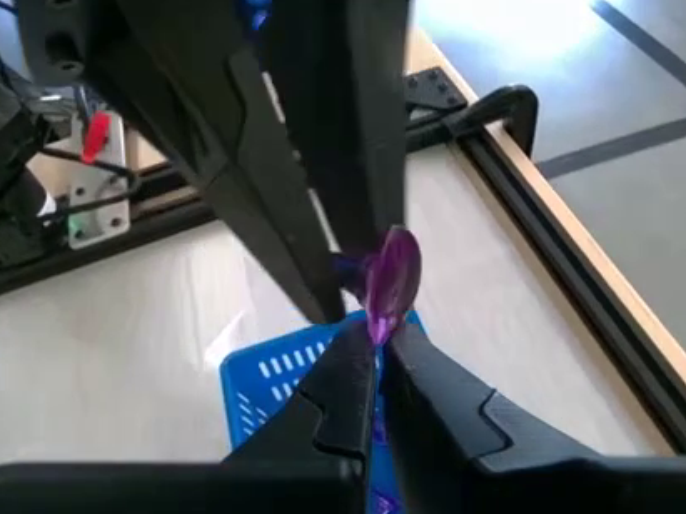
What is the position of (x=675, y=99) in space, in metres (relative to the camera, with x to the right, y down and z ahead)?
(1.024, -0.486, 1.674)

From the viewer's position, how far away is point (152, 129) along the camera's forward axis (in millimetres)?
112

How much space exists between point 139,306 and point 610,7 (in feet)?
7.302

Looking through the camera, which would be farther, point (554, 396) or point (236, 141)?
point (554, 396)

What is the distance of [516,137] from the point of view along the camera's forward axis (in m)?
0.473

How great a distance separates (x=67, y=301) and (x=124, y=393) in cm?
10.9

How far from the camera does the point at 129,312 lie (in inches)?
16.24

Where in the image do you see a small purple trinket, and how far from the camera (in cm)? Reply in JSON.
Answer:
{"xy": [389, 281], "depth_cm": 10.3}

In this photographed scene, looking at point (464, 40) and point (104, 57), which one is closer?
point (104, 57)

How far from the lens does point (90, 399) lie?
37.1 cm

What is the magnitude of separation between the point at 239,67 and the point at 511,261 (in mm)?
327

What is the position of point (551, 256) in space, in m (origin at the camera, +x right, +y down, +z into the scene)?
(0.142, 0.000, 0.371)

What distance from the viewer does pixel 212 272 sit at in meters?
0.424

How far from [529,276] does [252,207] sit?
1.027ft

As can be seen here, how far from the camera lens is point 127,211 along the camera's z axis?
1.487 feet

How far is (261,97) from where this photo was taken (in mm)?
95

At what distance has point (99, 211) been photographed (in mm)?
456

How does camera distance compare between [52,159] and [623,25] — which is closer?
[52,159]
